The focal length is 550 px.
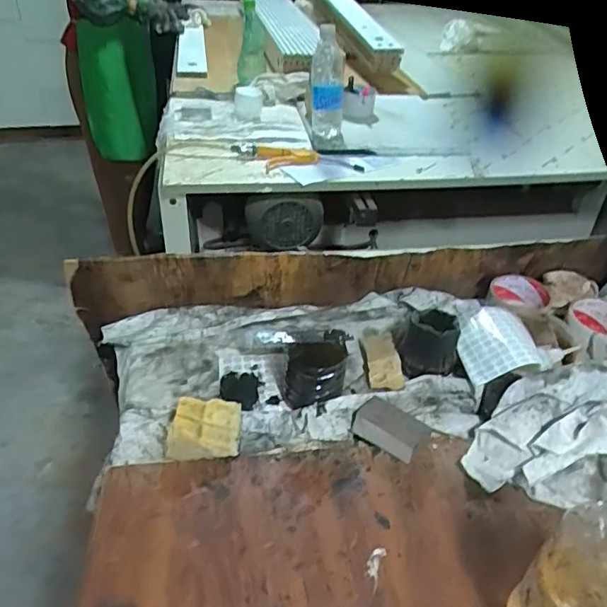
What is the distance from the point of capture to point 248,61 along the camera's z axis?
117.0cm

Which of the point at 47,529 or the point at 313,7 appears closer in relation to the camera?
the point at 47,529

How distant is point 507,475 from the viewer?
51.9 centimetres

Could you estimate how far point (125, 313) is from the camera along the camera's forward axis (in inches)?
27.63

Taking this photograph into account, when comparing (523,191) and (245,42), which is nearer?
(245,42)

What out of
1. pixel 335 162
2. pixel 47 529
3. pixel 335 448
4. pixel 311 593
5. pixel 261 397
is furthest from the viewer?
pixel 47 529

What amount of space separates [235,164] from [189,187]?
0.104 m

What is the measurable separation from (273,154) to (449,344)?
551 mm

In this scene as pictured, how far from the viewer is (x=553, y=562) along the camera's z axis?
13.77 inches

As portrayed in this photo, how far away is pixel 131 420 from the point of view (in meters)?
0.582

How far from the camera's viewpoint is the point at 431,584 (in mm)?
449

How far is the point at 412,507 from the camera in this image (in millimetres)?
503

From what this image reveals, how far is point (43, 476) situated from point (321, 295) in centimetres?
124.8

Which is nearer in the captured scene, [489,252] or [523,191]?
[489,252]

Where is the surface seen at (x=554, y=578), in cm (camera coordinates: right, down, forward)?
(15.8, 17.4, 34.9)

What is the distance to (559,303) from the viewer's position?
0.711m

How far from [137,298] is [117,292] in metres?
0.025

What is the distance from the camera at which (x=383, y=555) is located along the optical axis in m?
0.466

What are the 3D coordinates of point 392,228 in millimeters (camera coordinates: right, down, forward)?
(241, -201, 1488)

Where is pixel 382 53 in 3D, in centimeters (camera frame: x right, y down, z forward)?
(18.1, -57.4, 126.8)

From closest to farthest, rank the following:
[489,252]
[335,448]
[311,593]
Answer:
[311,593], [335,448], [489,252]

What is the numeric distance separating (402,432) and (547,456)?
131 millimetres

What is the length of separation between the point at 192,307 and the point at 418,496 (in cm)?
35.6
